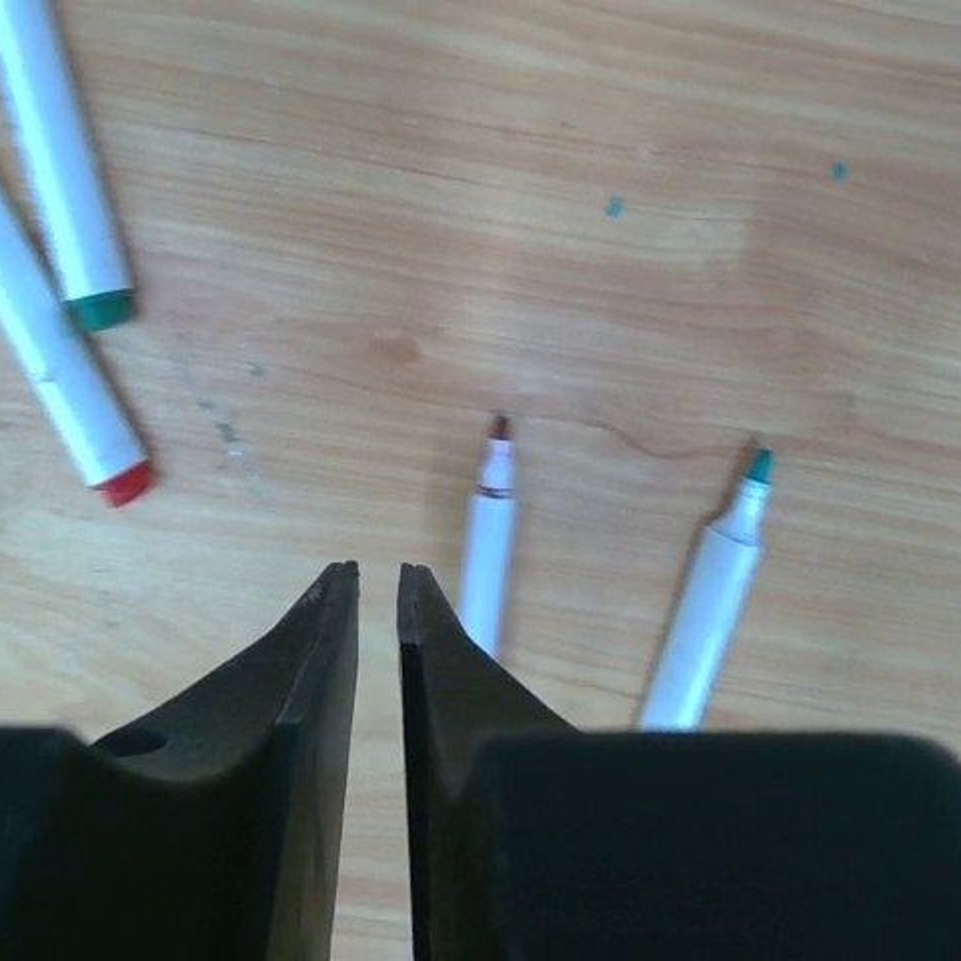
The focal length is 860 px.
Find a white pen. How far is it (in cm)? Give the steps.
Position in the image: (23, 39)
Edge pixels: (26, 168), (93, 149)
Span in the image = sqrt((93 - 26)**2 + (168 - 149)**2) = 70 px
Actual span ~ 1.3 cm
Distance from the camera = focal length * actual span / span in the image = 860 * 1.3 / 70 = 16.0 cm
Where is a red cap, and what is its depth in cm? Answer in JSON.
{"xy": [123, 485], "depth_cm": 18.5}
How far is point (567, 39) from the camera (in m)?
0.168
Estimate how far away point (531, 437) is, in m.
0.188
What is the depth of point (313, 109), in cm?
17.2
